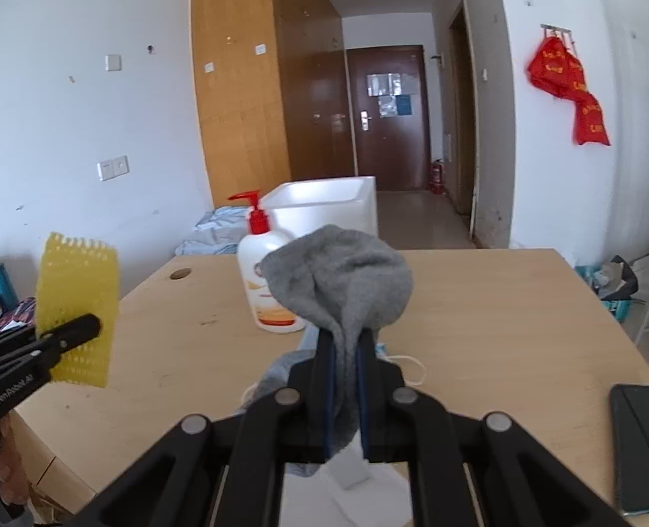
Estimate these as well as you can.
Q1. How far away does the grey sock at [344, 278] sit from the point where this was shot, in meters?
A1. 0.131

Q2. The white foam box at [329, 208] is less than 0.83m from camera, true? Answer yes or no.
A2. Yes.

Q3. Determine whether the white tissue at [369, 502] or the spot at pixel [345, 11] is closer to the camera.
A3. white tissue at [369, 502]

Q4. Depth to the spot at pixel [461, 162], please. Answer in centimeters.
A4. 271.4

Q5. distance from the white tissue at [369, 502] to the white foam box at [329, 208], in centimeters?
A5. 33.6

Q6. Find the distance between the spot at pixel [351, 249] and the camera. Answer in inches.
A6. 5.7

